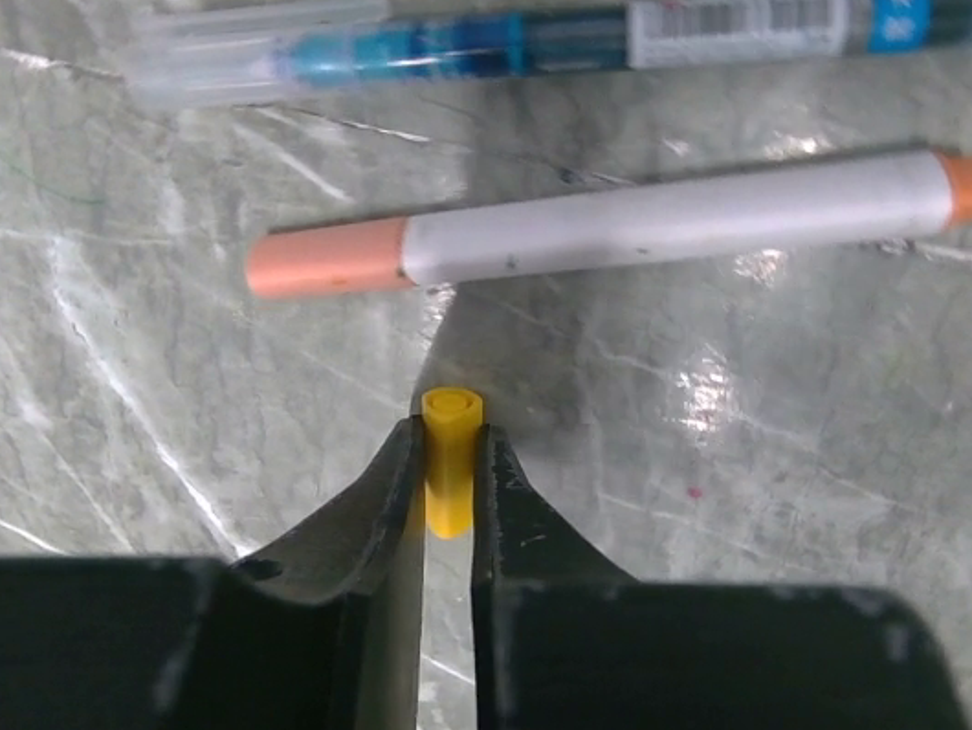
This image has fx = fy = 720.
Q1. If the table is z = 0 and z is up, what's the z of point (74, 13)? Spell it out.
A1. zero millimetres

